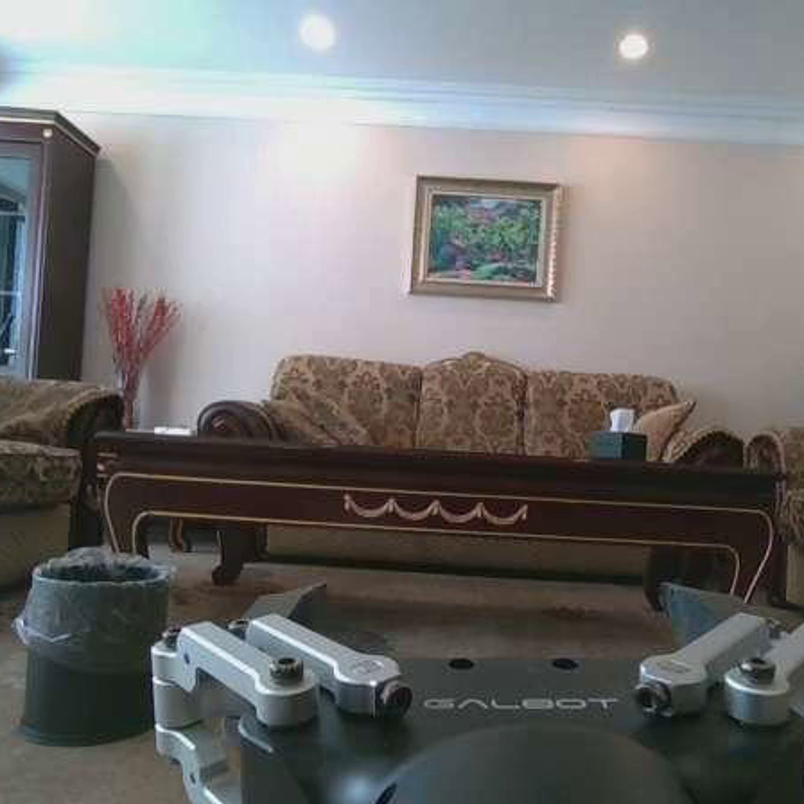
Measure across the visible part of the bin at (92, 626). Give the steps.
Physical size ≈ 34.0 cm
Opposite edges: (92, 548), (92, 743)
Size in the image = 743 − 548 = 195 px
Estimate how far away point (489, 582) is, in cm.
265.7
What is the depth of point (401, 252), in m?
3.677
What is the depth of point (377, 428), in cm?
331.6
